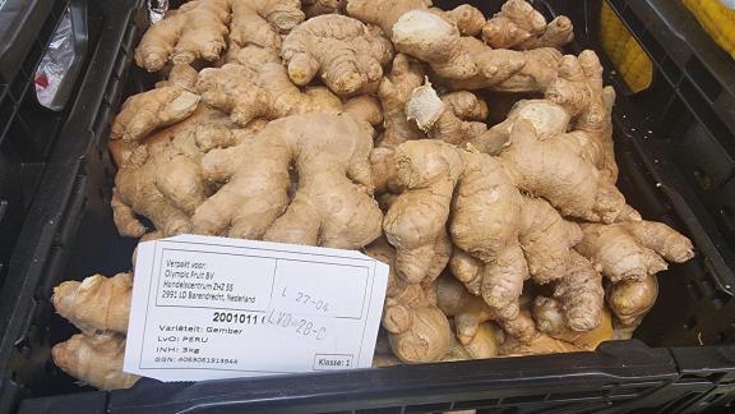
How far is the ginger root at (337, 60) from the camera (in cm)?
33.1
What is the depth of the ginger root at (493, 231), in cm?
27.3
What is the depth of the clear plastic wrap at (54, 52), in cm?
36.6
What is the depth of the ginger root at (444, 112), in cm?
33.2
